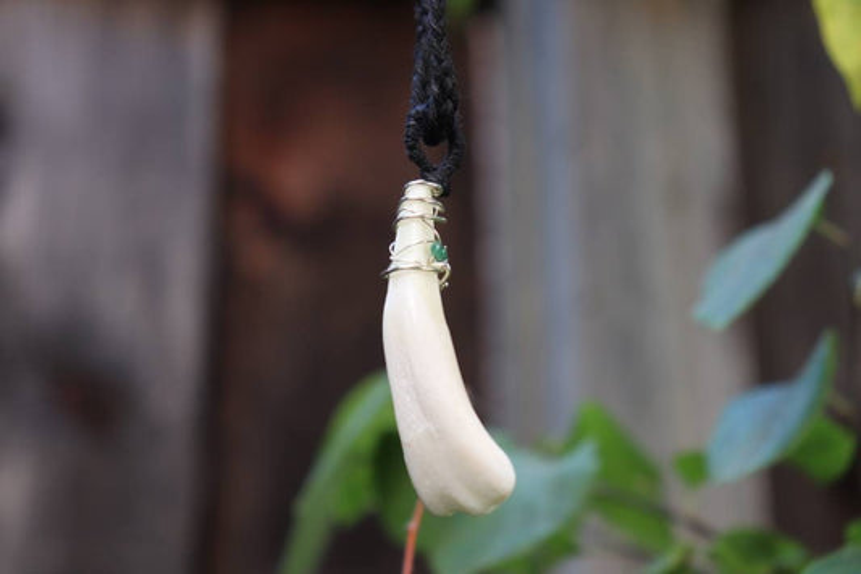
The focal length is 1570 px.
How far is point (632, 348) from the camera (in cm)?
38.2
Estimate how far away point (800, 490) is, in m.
0.375
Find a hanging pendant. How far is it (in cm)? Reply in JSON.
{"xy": [435, 371], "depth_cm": 18.7}
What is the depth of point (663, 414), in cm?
38.0
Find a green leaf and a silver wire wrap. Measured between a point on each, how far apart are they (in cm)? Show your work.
Green leaf: at (758, 259), depth ≈ 26.1 cm
Silver wire wrap: at (430, 223), depth ≈ 19.5 cm
Offset in the image plane ≈ 5.4 cm
Depth offset = 26.1 - 19.5 = 6.6 cm
Distance = √(offset in the image plane² + depth offset²) = √(5.4² + 6.6²) = 8.5 cm
